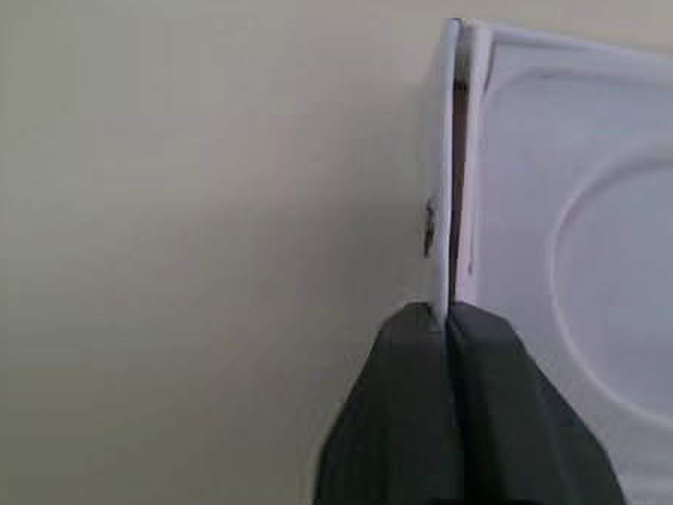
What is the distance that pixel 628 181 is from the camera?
110 millimetres

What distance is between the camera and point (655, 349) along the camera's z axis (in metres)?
0.101

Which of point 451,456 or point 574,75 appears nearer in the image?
point 451,456

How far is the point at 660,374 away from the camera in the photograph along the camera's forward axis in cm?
10.0

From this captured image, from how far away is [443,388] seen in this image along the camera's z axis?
6.7 cm

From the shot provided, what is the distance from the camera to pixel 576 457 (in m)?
0.060

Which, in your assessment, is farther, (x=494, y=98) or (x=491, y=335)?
(x=494, y=98)

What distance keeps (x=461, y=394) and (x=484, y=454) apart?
10 millimetres

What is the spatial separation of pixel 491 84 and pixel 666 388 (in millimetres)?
63

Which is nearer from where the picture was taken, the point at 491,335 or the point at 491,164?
the point at 491,335

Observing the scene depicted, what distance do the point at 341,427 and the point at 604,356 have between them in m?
0.058

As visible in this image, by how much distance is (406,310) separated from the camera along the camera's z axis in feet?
0.292

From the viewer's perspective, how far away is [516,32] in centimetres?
11.3

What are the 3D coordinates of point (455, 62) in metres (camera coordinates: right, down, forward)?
(0.022, -0.035, 0.110)

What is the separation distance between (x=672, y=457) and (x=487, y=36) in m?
0.083

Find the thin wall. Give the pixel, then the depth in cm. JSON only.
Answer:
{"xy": [440, 148], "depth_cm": 10.4}

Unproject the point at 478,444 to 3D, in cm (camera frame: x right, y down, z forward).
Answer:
(1.5, 2.0, 6.1)

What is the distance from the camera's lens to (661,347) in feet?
0.333
